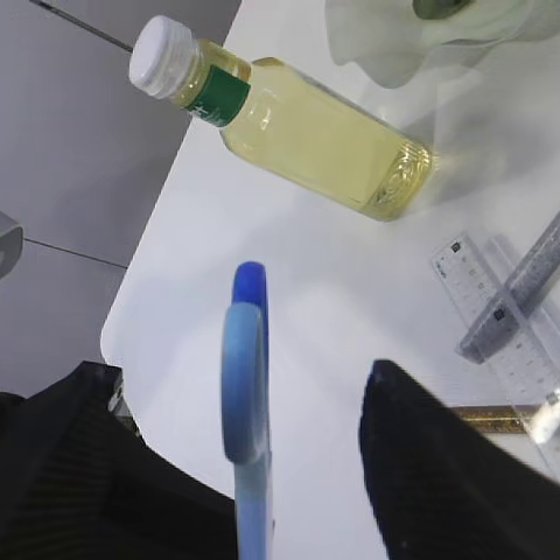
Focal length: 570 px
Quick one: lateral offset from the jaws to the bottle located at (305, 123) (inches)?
Probably 1.9 in right.
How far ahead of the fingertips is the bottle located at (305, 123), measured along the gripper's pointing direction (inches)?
9.7 in.
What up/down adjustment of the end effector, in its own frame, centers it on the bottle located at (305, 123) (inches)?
Move 0.2 in up.
